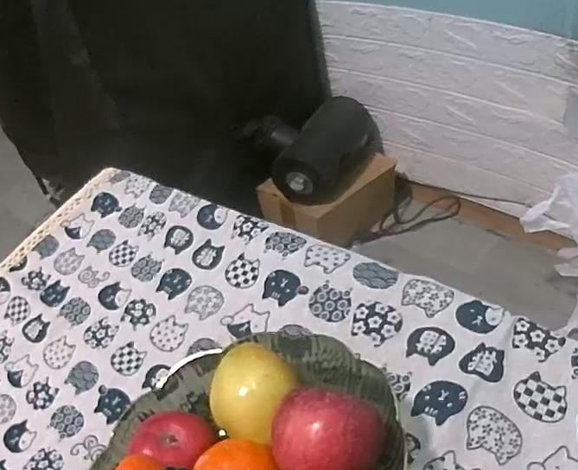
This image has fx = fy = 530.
> Depth of the spot at (205,41) from the viewer in cm?
It's about 83.7 centimeters away.
> Depth of the spot at (123,380) from the viewer in cm?
It's about 46.9 centimeters away.
> Depth of the spot at (34,241) from the viewer in cm?
It's about 64.3 centimeters away.
> Depth of the spot at (164,182) from the viewer in cm?
It's about 88.2 centimeters away.
> Depth of the spot at (376,385) from the viewer in cm?
It's about 31.9 centimeters away.
